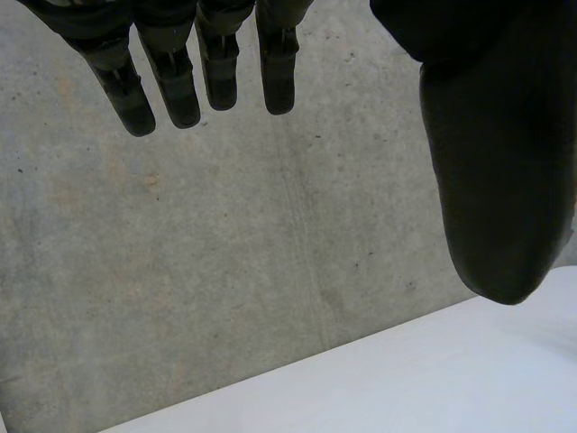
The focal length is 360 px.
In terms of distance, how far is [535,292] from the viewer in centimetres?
76.0

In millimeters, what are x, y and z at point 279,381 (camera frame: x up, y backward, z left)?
(-299, -653, 19)

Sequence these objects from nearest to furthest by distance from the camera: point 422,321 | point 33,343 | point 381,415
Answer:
point 381,415 → point 33,343 → point 422,321

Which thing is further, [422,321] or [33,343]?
[422,321]

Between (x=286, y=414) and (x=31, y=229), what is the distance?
1.693ft

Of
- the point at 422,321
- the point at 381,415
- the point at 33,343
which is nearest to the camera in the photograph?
the point at 381,415

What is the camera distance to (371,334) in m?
0.75

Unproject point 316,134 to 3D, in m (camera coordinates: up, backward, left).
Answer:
(0.168, -0.701, -0.054)

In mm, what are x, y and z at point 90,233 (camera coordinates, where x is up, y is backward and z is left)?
(-24, -607, 343)

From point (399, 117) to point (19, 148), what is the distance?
704 mm

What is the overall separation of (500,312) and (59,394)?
83.8 cm

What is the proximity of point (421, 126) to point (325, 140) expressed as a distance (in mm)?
225

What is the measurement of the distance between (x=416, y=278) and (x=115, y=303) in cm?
60.2

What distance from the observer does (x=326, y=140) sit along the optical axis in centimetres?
70.6

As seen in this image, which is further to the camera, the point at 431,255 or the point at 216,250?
the point at 431,255

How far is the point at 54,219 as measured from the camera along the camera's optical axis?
59.3cm

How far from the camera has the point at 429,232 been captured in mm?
775

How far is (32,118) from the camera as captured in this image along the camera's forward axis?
1.900 feet

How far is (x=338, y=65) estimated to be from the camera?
27.82 inches

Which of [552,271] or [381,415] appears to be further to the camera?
[552,271]

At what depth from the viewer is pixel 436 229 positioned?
0.78 metres

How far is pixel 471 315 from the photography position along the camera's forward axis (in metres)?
0.73

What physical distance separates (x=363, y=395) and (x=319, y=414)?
2.97 inches
